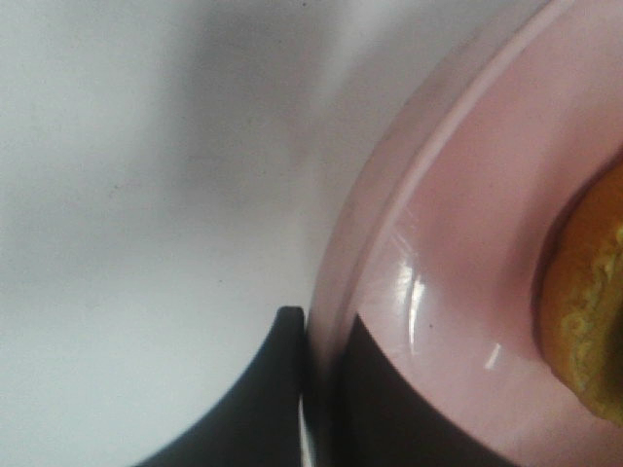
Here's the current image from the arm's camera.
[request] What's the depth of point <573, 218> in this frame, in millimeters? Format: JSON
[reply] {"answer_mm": 132}
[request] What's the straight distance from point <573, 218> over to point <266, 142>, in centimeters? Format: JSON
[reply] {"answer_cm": 9.7}
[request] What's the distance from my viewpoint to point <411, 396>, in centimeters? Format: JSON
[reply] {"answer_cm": 7.9}
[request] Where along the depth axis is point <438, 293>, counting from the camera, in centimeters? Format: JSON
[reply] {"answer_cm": 12.6}
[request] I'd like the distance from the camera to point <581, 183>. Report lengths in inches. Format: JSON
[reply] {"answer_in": 5.1}
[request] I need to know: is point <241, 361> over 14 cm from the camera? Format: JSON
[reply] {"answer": true}
